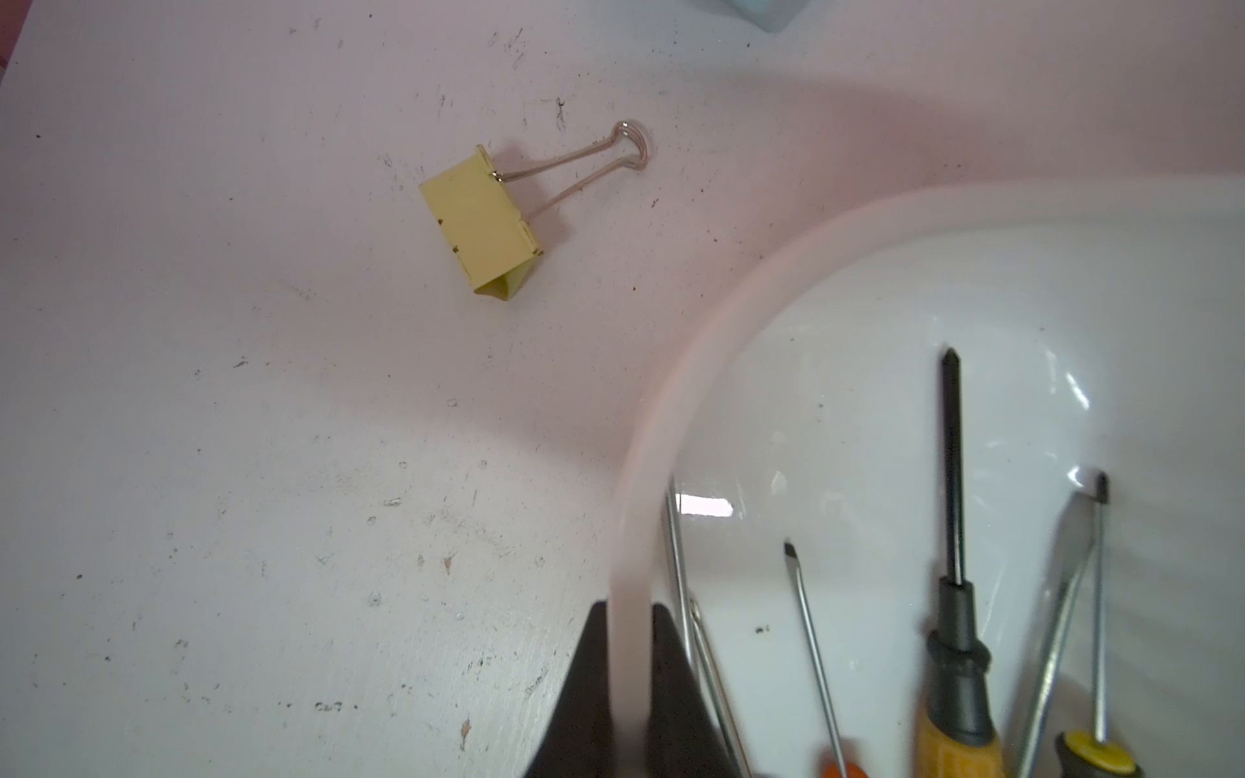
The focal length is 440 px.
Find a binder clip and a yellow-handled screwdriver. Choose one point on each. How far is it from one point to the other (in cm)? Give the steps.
Binder clip: pixel (490, 236), depth ≈ 17.7 cm
Yellow-handled screwdriver: pixel (957, 738), depth ≈ 13.2 cm
Gap in the image plane ≈ 22.1 cm
Depth gap = 17.7 - 13.2 = 4.5 cm
Straight-line distance = √(gap in the image plane² + depth gap²) = √(22.1² + 4.5²) = 22.6 cm
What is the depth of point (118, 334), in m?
0.21
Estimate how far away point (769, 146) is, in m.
0.20
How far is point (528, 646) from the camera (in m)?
0.18
